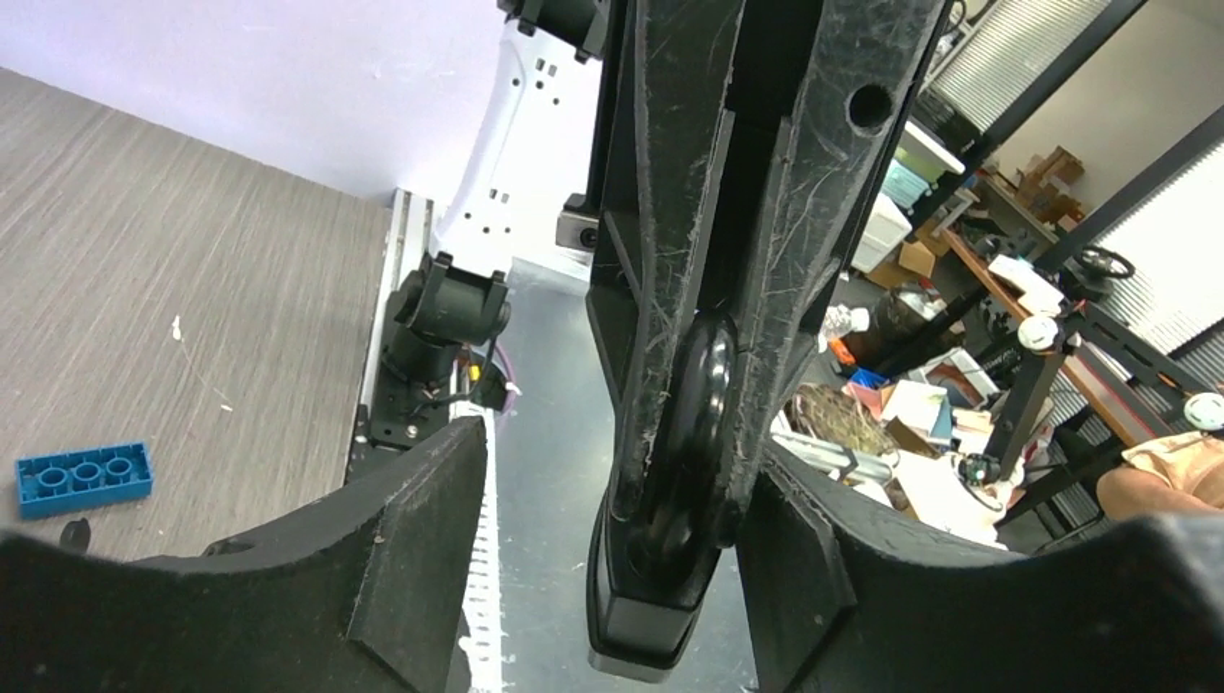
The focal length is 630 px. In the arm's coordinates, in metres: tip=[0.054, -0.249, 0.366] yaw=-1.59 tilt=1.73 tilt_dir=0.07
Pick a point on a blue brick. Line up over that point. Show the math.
Blue brick: at (70, 482)
Spot straight below the gripper: (598, 424)
Offset right in the image ~ -0.197 m
Offset up in the image ~ 0.147 m, after correcting for the viewing angle (in raw pixels, the point is below the landing spot)
Image right, in the arm's axes = (cos(yaw), sin(yaw)) = (cos(-1.59), sin(-1.59)) = (-0.019, -1.000)
Image up, in the arm's axes = (-sin(yaw), cos(yaw)) = (1.000, -0.019)
Move = offset right * image right + offset up * image up = -0.197 * (-0.019, -1.000) + 0.147 * (1.000, -0.019) = (0.151, 0.194) m
New position = tip + move = (0.054, -0.249) + (0.151, 0.194) = (0.205, -0.055) m
Length of the move = sqrt(0.151**2 + 0.194**2) = 0.246 m
Lined up before moving (within 0.02 m)? 0.246 >= 0.02, so no
